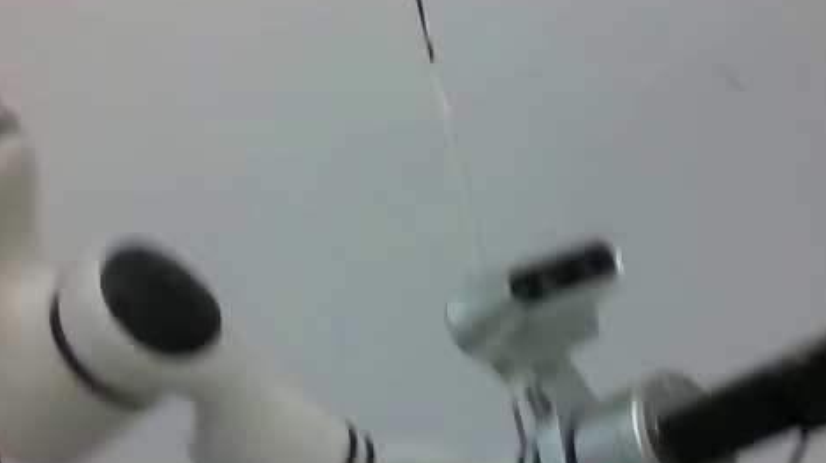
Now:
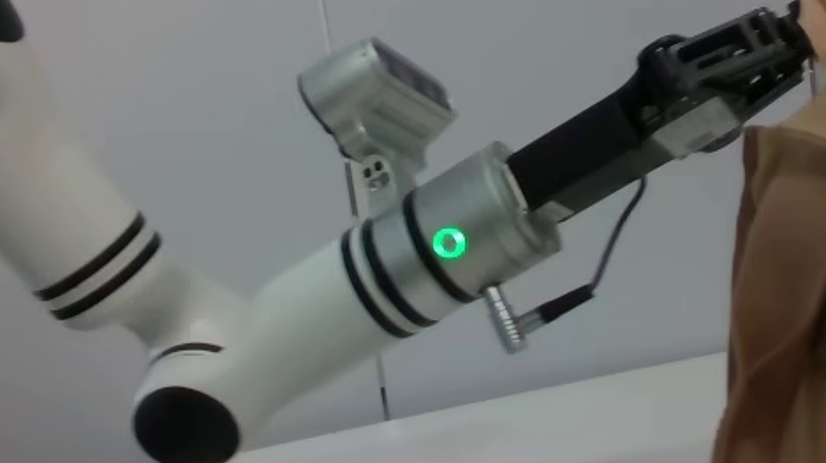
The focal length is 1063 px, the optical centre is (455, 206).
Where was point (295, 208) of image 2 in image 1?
[459, 430]
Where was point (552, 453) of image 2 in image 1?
out of view
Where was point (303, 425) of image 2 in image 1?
out of view
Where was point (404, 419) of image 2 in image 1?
out of view
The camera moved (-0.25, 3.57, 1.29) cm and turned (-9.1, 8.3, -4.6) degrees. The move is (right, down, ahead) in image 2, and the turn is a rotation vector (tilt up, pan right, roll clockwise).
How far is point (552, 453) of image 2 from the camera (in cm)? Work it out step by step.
In image 1: out of view, so can't triangulate
Depth by eye ≈ 75.8 cm
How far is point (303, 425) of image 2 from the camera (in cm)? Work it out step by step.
In image 1: out of view, so can't triangulate
Depth by eye ≈ 87.7 cm
